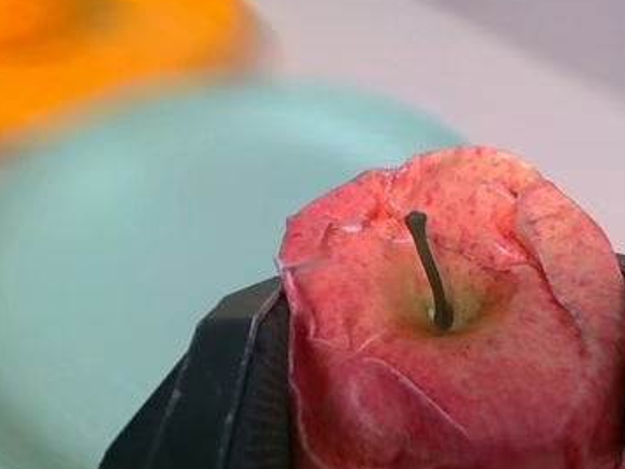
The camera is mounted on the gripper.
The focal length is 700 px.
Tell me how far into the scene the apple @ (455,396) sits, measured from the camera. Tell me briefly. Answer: Close to 7.6 centimetres.
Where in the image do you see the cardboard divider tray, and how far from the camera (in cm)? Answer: I don't see the cardboard divider tray anywhere in the frame.
